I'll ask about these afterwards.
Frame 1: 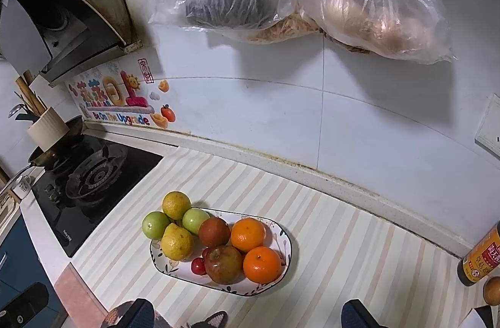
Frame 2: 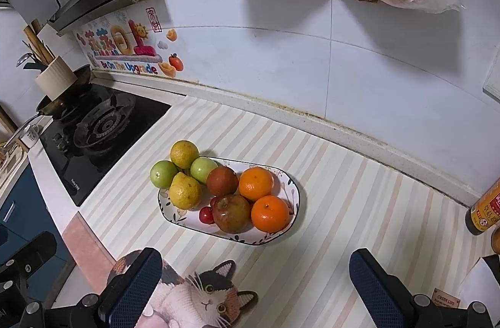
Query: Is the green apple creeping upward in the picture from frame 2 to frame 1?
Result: No.
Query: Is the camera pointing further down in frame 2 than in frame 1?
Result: Yes.
